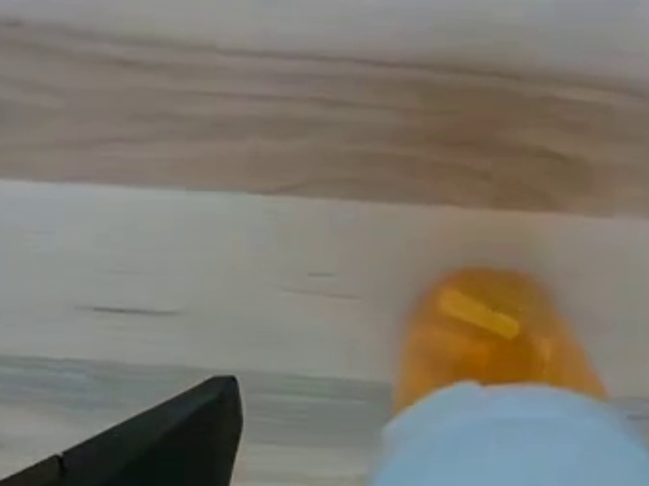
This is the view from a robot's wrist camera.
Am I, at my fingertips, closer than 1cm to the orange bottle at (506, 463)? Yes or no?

No.

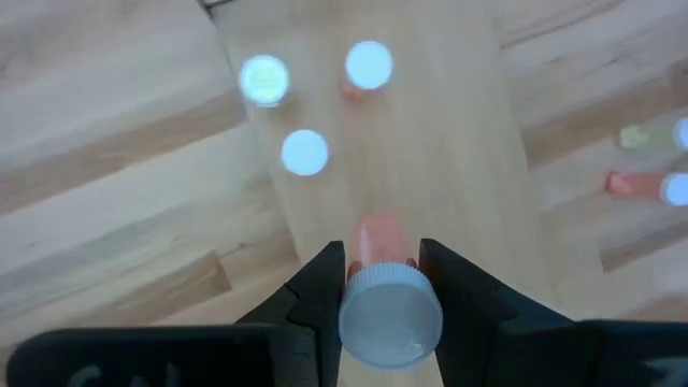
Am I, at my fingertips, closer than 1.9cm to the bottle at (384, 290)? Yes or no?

No.

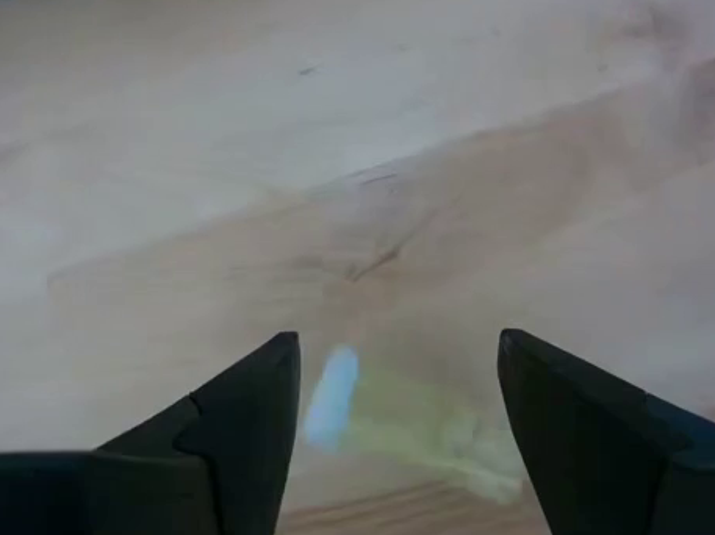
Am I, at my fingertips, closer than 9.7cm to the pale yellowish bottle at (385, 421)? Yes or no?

Yes.

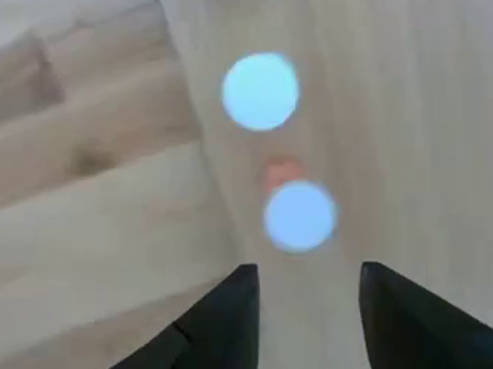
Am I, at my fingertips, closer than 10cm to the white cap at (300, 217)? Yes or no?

Yes.

